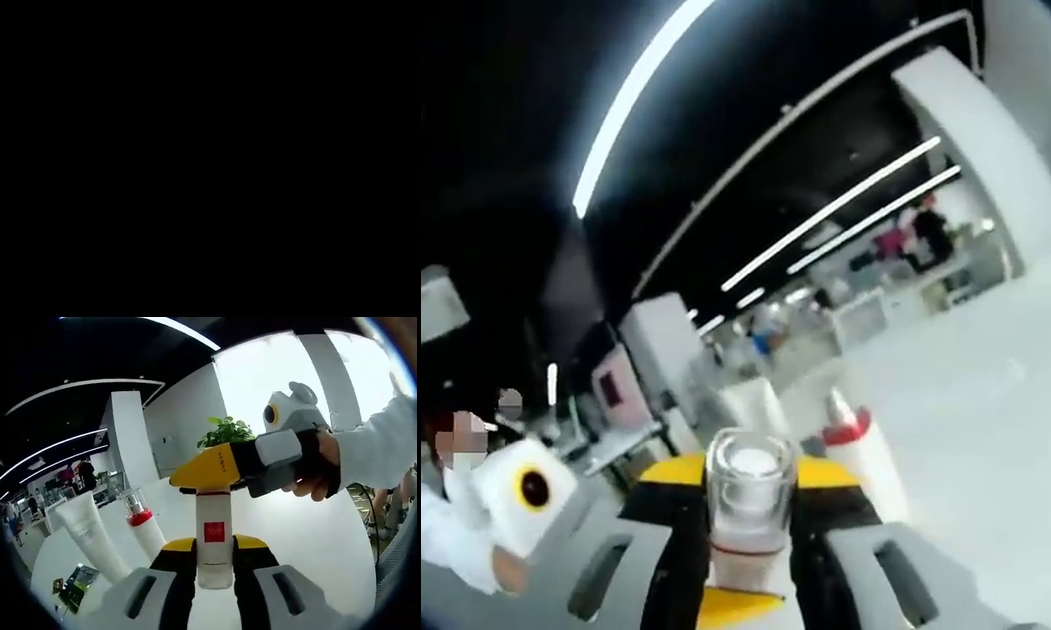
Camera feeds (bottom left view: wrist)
Query: How wide should I open the fingers to get around the red label @ column 214, row 535?
Result: around 1.5 cm
Query: In this image, which is closer: the red-collared bottle @ column 140, row 525 or the red label @ column 214, row 535?
Result: the red label
Query: Please give distance of the red label @ column 214, row 535 from the red-collared bottle @ column 140, row 525.
Result: around 12.9 cm
